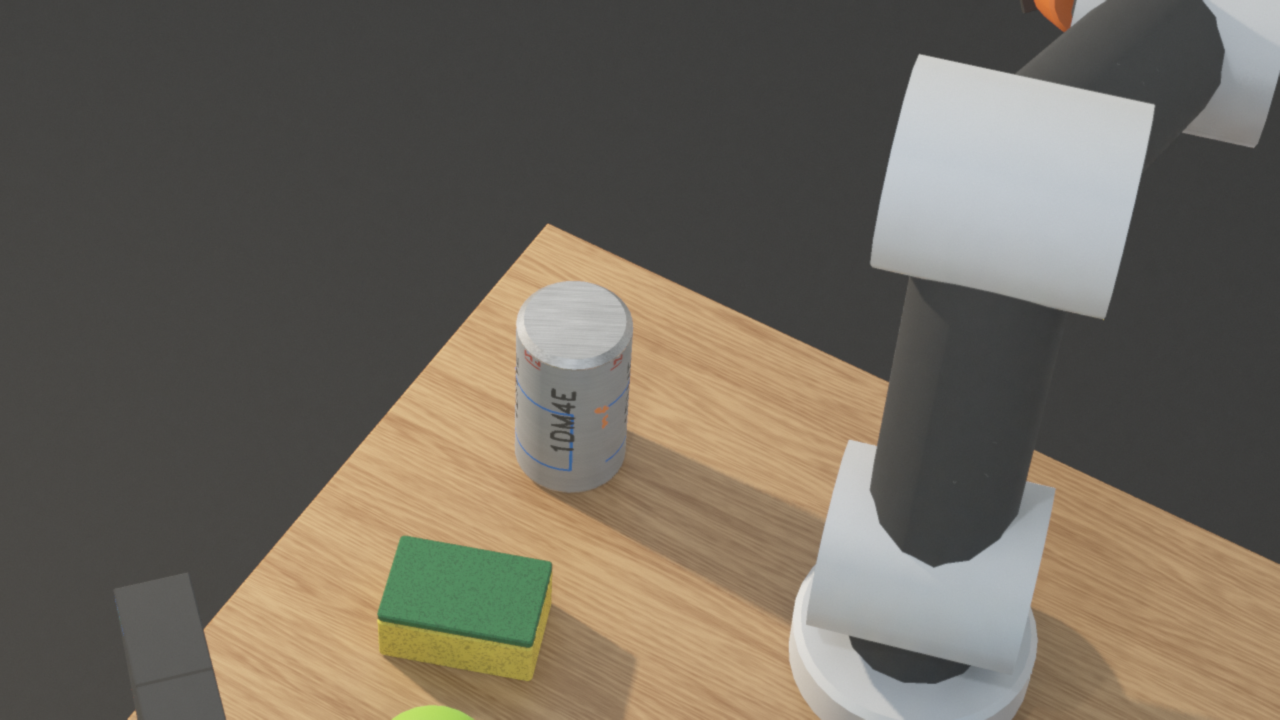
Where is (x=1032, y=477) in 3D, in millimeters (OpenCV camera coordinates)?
(235, 70, 1623)

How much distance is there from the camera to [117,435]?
259.2cm

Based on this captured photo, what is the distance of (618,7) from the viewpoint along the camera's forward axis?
300.7 cm

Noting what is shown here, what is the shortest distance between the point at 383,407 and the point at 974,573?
1.296 metres

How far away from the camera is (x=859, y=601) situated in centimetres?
142.2

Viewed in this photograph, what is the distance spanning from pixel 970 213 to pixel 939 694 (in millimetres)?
345

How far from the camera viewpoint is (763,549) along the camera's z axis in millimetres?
1581

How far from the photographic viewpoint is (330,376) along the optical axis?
265.0 centimetres

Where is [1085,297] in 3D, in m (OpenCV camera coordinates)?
(0.207, -0.029, 1.258)

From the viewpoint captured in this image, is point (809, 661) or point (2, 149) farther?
point (2, 149)

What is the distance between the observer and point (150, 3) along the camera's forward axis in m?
2.979

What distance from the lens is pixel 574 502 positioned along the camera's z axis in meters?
1.597

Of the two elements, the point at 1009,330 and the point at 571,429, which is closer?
the point at 1009,330

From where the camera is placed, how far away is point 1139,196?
285.5cm

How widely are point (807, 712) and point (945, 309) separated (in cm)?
30.9

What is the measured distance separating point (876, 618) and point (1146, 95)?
0.307 meters

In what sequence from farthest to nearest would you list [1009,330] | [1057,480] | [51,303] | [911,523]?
1. [51,303]
2. [1057,480]
3. [911,523]
4. [1009,330]

